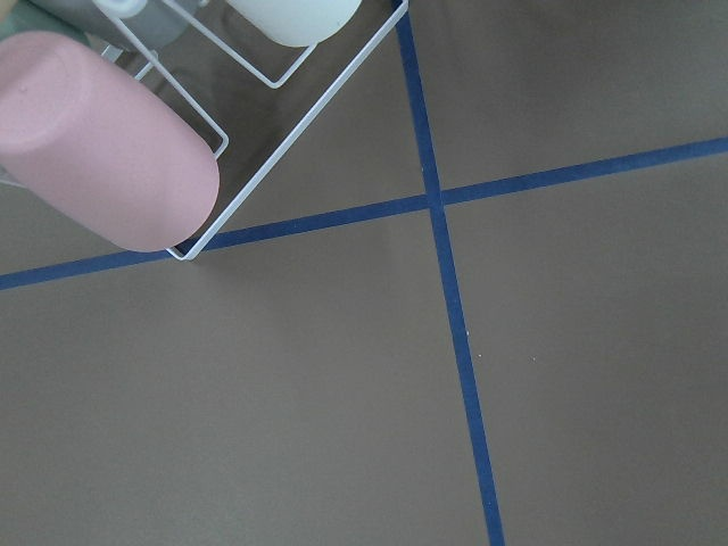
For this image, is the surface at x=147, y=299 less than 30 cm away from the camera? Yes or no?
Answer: no
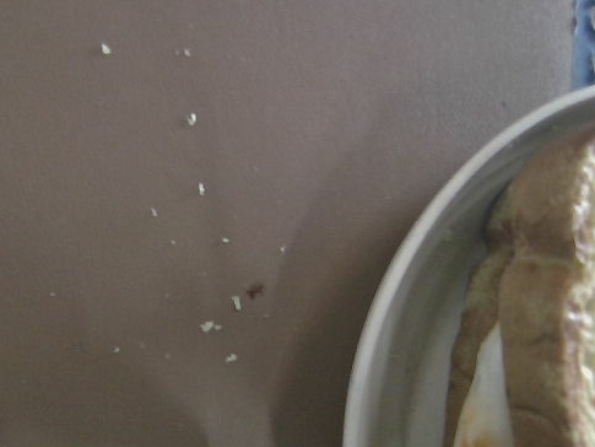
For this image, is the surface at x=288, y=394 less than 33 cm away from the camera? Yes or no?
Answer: yes
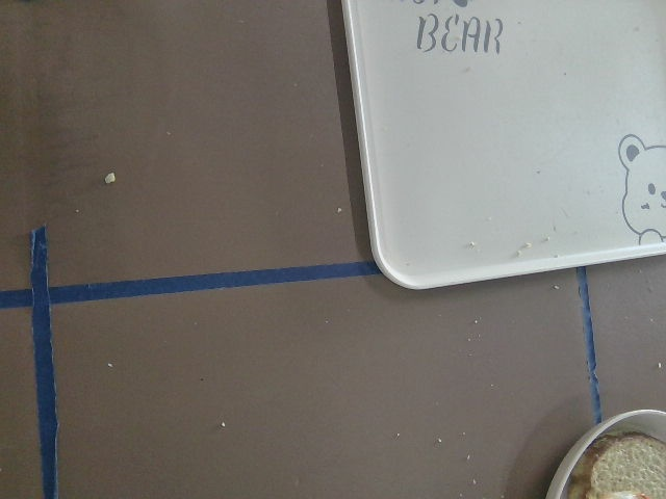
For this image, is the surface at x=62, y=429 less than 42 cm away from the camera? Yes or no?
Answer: yes
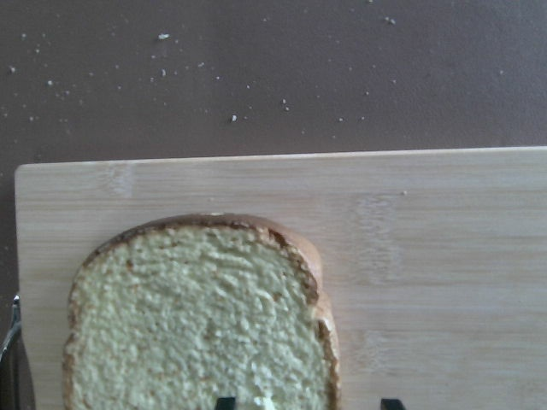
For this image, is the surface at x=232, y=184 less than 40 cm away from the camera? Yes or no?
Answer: yes
